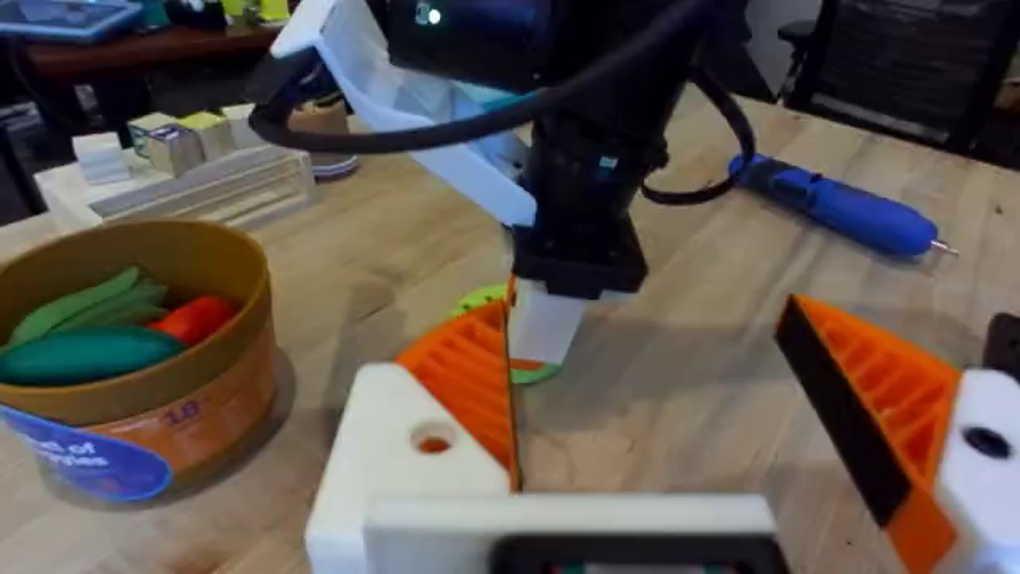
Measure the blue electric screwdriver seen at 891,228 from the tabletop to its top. 1.6 in
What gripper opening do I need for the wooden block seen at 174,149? 1.6 in
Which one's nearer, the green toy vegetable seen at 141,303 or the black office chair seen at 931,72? the green toy vegetable
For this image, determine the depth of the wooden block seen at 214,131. 19.6 in
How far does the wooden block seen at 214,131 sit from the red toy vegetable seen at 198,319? 9.5 in
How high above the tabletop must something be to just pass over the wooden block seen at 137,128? 3.2 in
